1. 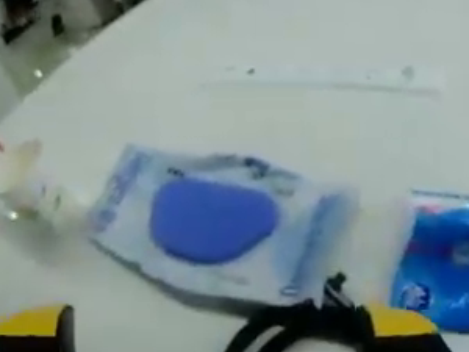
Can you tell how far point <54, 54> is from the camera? 355.0 cm
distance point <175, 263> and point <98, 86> 40.0 cm
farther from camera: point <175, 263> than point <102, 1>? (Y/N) N
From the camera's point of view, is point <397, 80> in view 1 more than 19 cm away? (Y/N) Y
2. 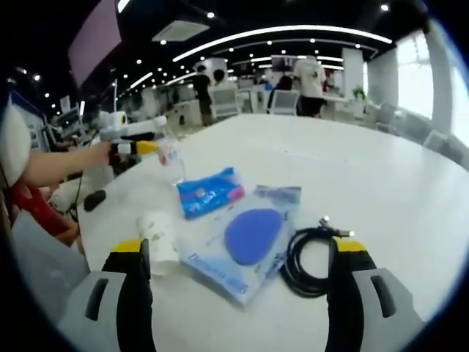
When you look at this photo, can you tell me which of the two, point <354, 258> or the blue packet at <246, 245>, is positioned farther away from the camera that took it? the blue packet at <246, 245>
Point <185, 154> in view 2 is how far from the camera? 55.7 cm
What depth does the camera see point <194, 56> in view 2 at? 417.4 cm
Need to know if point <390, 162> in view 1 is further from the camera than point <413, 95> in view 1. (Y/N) N
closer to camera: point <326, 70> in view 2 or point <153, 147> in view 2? point <153, 147> in view 2
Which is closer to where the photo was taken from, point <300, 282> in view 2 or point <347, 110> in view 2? point <300, 282> in view 2
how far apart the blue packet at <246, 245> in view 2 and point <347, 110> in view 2 286.9 cm
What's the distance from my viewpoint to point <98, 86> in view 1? 51.1 cm
